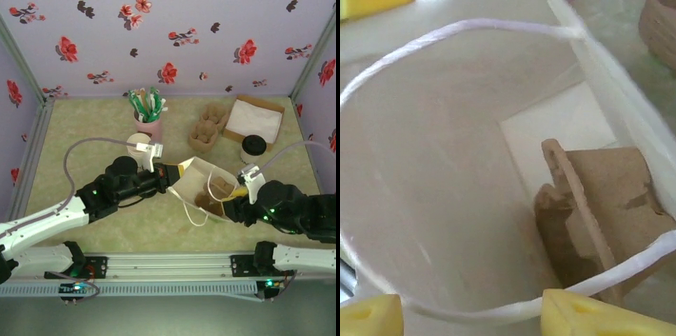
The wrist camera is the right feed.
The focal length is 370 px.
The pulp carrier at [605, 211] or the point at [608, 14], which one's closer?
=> The pulp carrier at [605, 211]
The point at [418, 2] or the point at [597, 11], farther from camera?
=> The point at [597, 11]
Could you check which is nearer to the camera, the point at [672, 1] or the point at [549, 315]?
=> The point at [549, 315]
